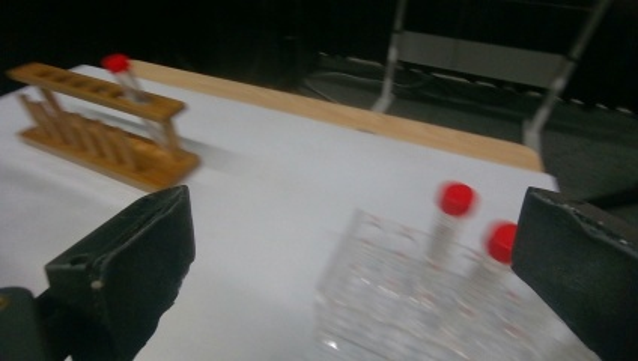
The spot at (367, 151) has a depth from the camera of 437 millimetres.
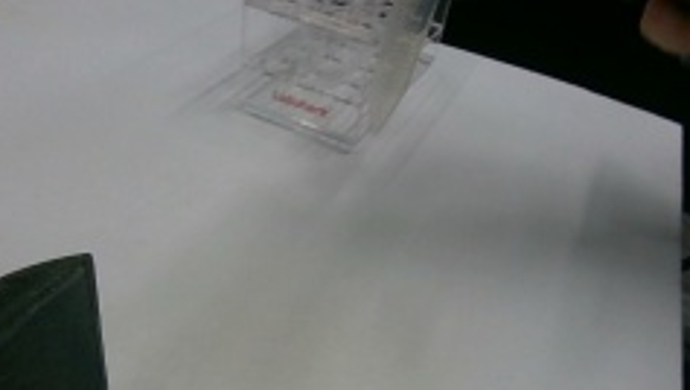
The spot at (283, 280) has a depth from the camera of 294 millimetres.
